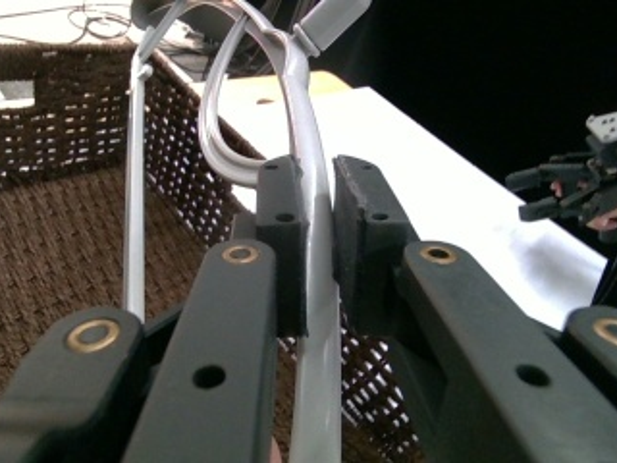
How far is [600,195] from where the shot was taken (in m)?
0.481

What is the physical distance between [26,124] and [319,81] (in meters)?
0.578

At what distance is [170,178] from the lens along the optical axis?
38.1 centimetres

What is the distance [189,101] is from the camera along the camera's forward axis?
333mm

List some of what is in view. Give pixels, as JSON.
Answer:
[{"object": "grey hanger", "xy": [313, 319]}]

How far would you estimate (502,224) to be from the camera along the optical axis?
0.617m

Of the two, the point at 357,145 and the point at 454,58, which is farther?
the point at 454,58

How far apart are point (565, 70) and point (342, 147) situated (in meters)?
0.505

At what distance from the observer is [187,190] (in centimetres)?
36.7

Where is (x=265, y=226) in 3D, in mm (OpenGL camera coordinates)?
(-9, 1, -86)

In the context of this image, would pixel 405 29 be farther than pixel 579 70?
Yes

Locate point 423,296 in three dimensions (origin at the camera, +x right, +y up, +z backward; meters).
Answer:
(0.019, -0.011, -0.070)

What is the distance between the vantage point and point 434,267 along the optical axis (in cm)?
7.6

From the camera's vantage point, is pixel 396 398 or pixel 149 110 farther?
pixel 149 110

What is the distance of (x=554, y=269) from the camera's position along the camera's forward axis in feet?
1.910

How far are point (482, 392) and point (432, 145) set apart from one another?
28.59 inches

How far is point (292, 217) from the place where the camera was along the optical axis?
0.294 feet

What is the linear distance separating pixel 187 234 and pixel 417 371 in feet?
1.059
